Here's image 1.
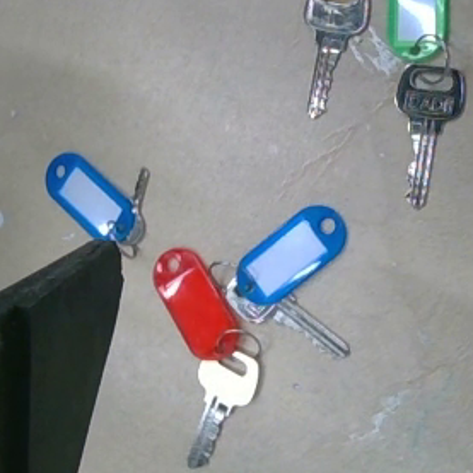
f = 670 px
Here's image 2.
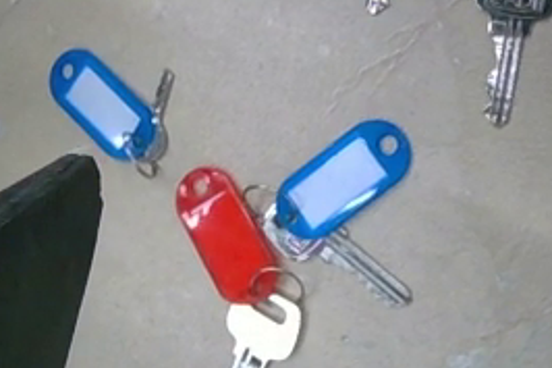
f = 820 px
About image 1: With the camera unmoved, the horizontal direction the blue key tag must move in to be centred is left.
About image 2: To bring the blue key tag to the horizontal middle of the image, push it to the left.
